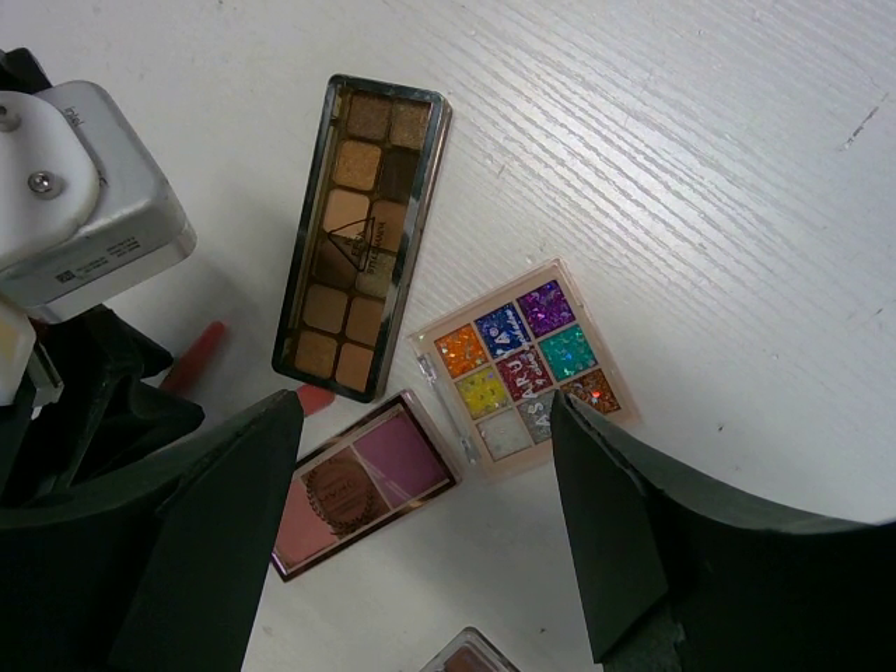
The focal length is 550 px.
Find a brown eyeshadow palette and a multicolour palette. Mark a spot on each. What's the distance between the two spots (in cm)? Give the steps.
Brown eyeshadow palette: pixel (381, 136), depth ≈ 22.5 cm
Multicolour palette: pixel (496, 360), depth ≈ 22.2 cm
Gap in the image plane ≈ 10.3 cm
Depth gap = 22.5 − 22.2 = 0.3 cm
Total distance = √(gap in the image plane² + depth gap²) = √(10.3² + 0.3²) = 10.3 cm
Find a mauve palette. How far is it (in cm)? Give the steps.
Location: (384, 468)
Opposite edges: (322, 445), (375, 529)
Apparent size = √((375 − 322)² + (529 − 445)²) = 99 px
True size ≈ 4.5 cm
Distance from the camera = focal length × true size ÷ apparent size = 550 × 4.5 ÷ 99 = 25.0 cm
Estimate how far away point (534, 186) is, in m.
0.215
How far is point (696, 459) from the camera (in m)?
0.209
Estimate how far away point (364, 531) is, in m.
0.247
